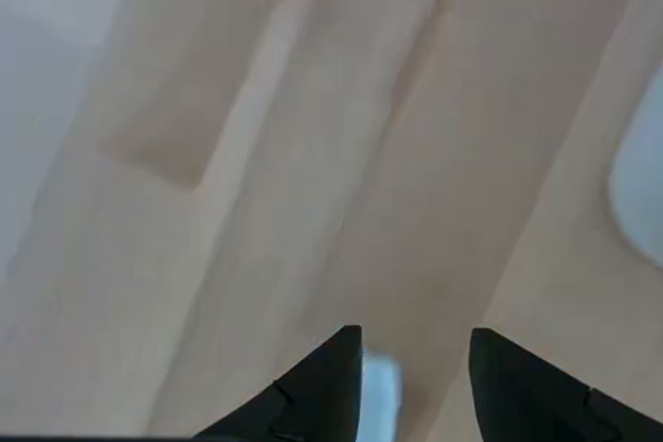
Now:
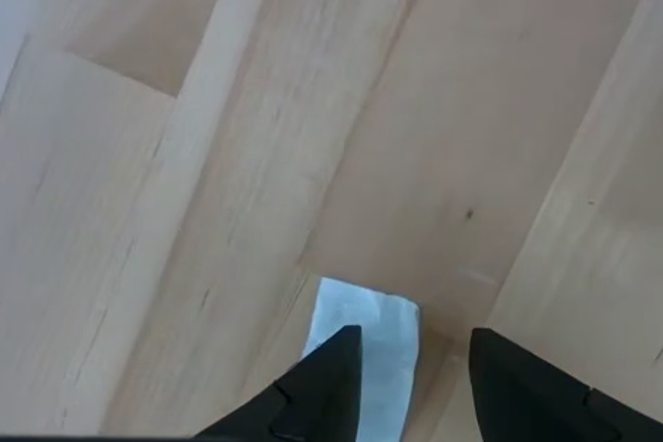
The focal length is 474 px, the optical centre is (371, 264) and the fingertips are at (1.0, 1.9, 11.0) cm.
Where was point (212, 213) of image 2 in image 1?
[227, 282]
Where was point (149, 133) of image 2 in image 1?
[173, 218]
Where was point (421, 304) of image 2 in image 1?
[402, 362]
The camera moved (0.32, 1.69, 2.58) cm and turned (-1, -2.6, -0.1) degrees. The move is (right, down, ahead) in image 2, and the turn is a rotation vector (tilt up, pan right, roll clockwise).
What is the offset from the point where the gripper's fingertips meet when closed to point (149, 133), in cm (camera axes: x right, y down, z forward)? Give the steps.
Match in image 1: (173, 218)
Lens distortion: small
Without the rotation = (173, 218) rotated by (1, 2.6, 0.1) degrees = (198, 210)
Shift in y = 210 − 133 = 77 px
Pixels from centre = 210 − 264 = -54 px
Depth = (focal length × move down − pixels from centre × move ahead) ÷ shift = (474 × 1.69 − (-54) × 2.58) ÷ 77 = (801.06 − (-139.32)) ÷ 77 = 940.38 ÷ 77 = 12.2 cm
Right of the camera = (x − centre x) × depth ÷ focal length = (149 − 371) × 12.2 ÷ 474 = -5.7 cm
Down from the camera = (y − centre y) × depth ÷ focal length = (133 − 264) × 12.2 ÷ 474 = -3.4 cm
Offset = (right, down, depth) − fingertips = (-5.7, -3.4, 12.2) − (1.0, 1.9, 11.0) = (-6.7, -5.3, 1.2) cm
Between the fingers? no
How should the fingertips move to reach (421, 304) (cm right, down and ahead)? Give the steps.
Match in image 1: (402, 362)
Lens distortion: small
Without the rotation = (402, 362) rotated by (1, 2.6, 0.1) degrees = (423, 354)
Shift in y = 354 − 304 = 50 px
Pixels from centre = 354 − 264 = 90 px
Depth = (focal length × move down − pixels from centre × move ahead) ÷ shift = (474 × 1.69 − 90 × 2.58) ÷ 50 = (801.06 − 232.2) ÷ 50 = 568.86 ÷ 50 = 11.4 cm
Right of the camera = (x − centre x) × depth ÷ focal length = (421 − 371) × 11.4 ÷ 474 = 1.2 cm
Down from the camera = (y − centre y) × depth ÷ focal length = (304 − 264) × 11.4 ÷ 474 = 1.0 cm
Offset = (right, down, depth) − fingertips = (1.2, 1.0, 11.4) − (1.0, 1.9, 11.0) = (0.2, -0.9, 0.4) cm
Between the fingers? maybe
